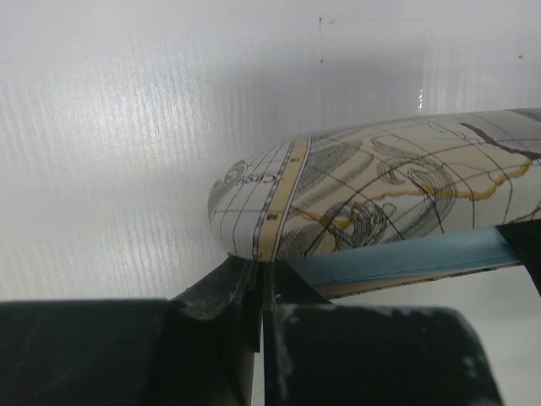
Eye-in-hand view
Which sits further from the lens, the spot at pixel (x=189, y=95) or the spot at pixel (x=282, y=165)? the spot at pixel (x=189, y=95)
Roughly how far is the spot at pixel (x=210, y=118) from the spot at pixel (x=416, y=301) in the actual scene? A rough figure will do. 144 mm
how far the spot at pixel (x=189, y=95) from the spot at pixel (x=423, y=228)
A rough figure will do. 110 mm
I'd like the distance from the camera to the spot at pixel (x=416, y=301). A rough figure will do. 181 mm
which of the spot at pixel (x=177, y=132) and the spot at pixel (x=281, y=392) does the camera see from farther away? the spot at pixel (x=177, y=132)
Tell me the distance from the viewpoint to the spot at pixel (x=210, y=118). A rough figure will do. 146 mm
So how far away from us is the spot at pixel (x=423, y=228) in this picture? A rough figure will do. 81 mm
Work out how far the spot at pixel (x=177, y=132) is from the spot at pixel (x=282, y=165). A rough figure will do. 62 mm
